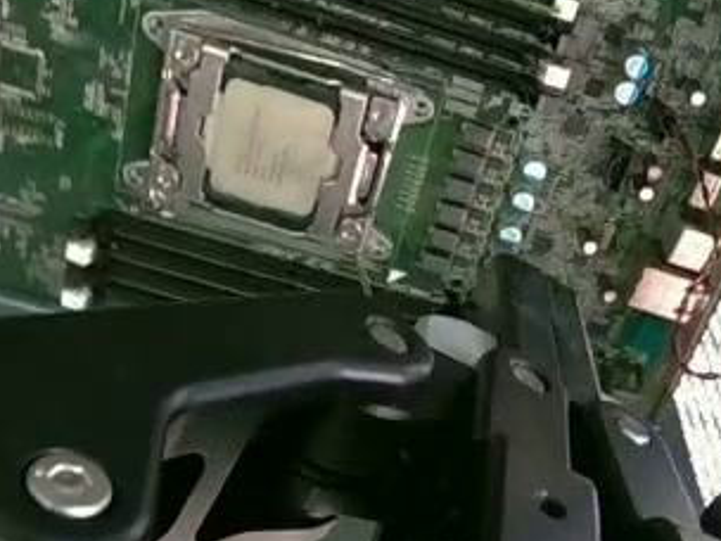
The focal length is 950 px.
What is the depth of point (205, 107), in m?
0.326
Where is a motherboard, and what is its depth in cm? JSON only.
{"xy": [198, 55], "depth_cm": 31.7}
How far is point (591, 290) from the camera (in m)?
0.365
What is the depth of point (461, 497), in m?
0.098
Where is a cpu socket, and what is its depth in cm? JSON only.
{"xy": [276, 131], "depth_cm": 32.8}
